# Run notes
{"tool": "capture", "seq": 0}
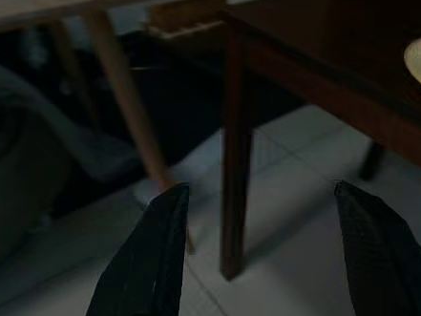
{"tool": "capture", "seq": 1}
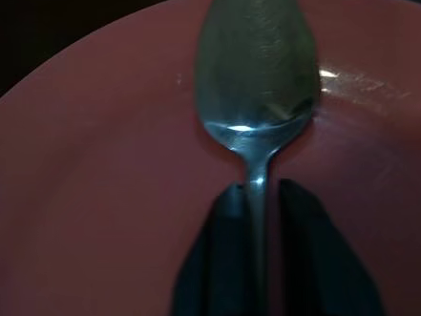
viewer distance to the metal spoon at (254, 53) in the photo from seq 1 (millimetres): 117
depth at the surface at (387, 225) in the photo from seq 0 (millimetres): 80
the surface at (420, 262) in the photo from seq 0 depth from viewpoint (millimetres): 74
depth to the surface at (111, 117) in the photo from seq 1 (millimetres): 133
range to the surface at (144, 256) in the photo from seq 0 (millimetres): 76
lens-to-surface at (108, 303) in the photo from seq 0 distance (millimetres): 68
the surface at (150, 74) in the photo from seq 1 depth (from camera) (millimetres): 136
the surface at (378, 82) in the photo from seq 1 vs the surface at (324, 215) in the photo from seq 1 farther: surface at (378, 82) in the photo from seq 1
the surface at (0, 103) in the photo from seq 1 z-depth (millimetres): 131
